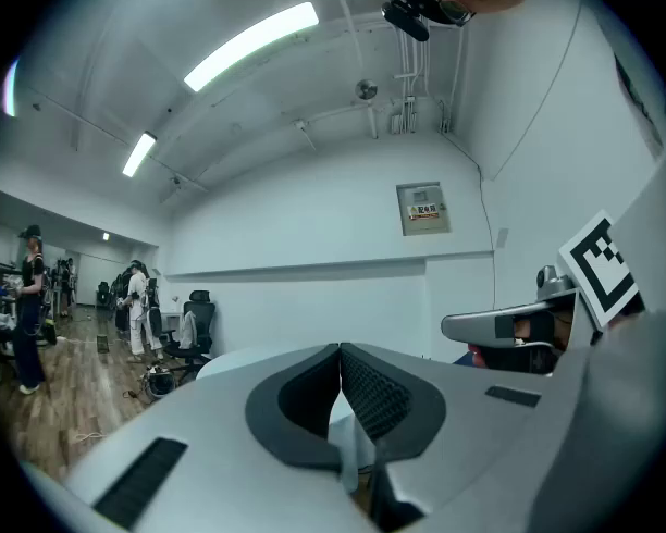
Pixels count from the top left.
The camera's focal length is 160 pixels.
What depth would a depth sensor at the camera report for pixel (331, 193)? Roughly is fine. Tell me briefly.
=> 1.7 m or so.
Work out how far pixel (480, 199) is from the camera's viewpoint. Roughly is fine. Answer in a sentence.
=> Pixel (480, 199) sits about 1.3 m away.
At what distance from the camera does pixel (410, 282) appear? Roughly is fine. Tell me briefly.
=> 1.5 m, roughly.
